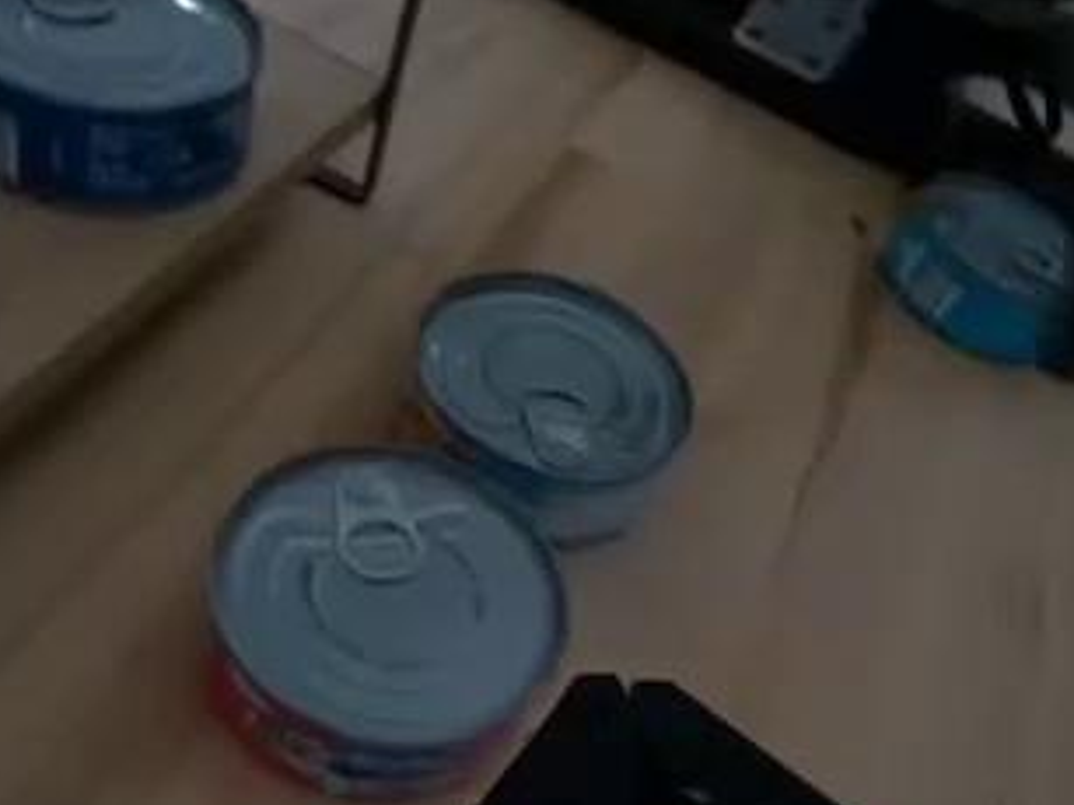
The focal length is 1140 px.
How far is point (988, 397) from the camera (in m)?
0.451
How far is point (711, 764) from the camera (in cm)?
8.5
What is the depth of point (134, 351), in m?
0.329
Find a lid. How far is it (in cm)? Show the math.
Pixel: (386, 586)
Endpoints: (215, 600), (561, 600)
Size in pixels = 561 − 215 = 346 px
True size ≈ 8.2 cm
Distance from the camera = focal length × true size / size in pixels = 1140 × 8.2 / 346 = 27.0 cm
